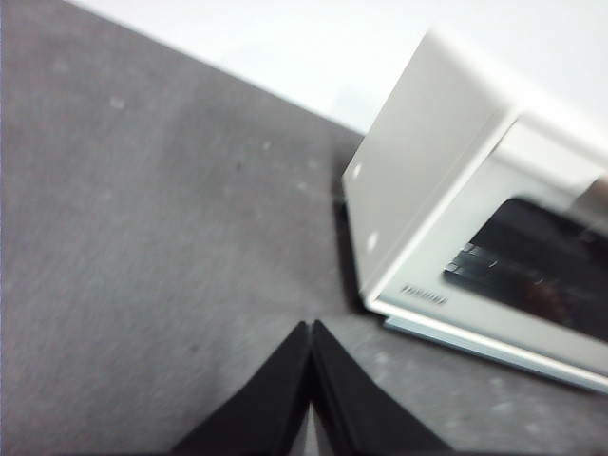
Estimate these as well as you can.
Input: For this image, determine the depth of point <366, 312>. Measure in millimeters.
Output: 385 millimeters.
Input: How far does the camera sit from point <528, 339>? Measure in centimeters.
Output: I'd estimate 37.9 centimeters.
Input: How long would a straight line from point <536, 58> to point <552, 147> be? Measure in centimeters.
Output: My estimate is 50.7 centimeters.
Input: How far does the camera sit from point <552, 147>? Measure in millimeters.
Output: Depth: 266 millimeters.
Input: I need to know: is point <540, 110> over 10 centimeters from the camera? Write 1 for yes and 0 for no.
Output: 1
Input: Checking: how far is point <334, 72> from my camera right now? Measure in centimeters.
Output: 68.8 centimeters.
